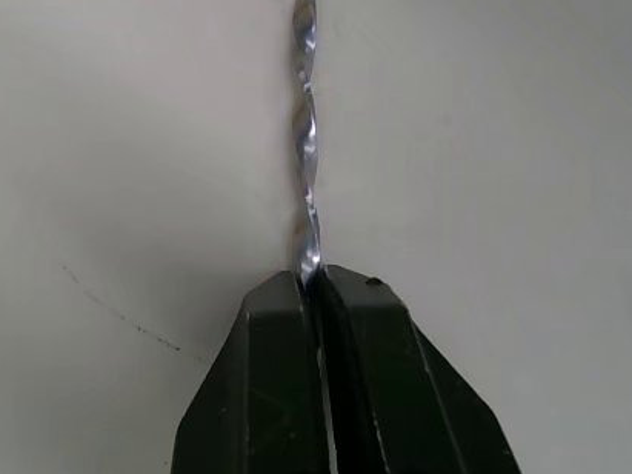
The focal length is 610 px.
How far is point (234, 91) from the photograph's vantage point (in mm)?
110

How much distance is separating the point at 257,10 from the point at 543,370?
0.081m

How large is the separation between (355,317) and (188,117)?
0.180ft

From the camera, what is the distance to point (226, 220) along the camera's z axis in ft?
0.347

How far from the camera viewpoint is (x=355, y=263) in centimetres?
10.4

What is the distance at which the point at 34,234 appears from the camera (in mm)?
106

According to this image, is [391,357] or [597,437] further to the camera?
[597,437]

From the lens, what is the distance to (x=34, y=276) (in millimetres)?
105

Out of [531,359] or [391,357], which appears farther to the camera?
[531,359]

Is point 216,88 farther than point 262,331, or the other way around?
point 216,88

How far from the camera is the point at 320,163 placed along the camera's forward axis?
0.352ft

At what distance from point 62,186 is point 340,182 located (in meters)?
0.051

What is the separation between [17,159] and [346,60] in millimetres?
64

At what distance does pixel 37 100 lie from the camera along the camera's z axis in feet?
0.366

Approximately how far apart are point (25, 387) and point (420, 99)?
8.6 cm

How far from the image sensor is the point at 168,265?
104 millimetres

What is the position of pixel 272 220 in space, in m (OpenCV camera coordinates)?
(-0.008, -0.003, 0.105)

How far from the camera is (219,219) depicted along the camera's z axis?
0.347 feet

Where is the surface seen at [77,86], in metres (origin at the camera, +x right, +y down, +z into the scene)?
(-0.046, -0.029, 0.112)

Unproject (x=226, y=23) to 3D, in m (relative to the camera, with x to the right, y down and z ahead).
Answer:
(-0.017, -0.040, 0.113)

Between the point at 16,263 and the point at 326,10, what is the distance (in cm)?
7.4
